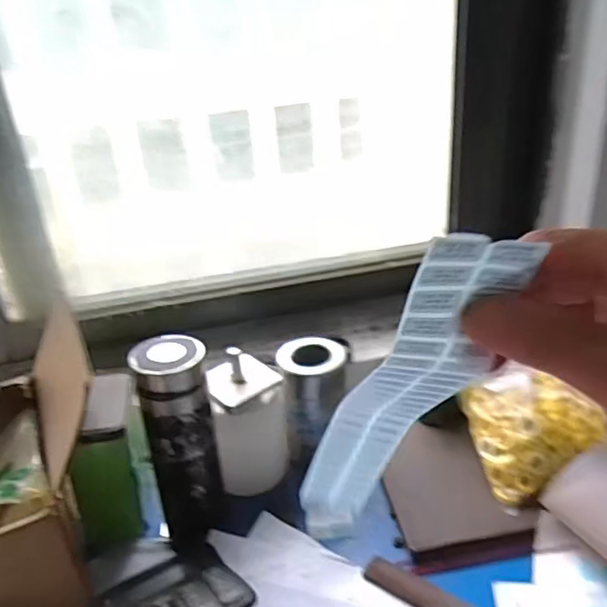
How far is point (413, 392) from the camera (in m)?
0.31
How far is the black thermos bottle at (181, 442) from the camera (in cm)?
55.4
